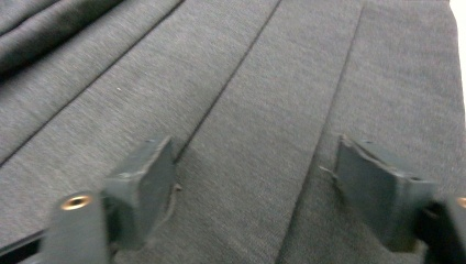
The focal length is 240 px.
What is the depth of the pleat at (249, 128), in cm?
11.4
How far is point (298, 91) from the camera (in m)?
0.123
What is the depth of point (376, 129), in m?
0.102
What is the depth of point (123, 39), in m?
0.139
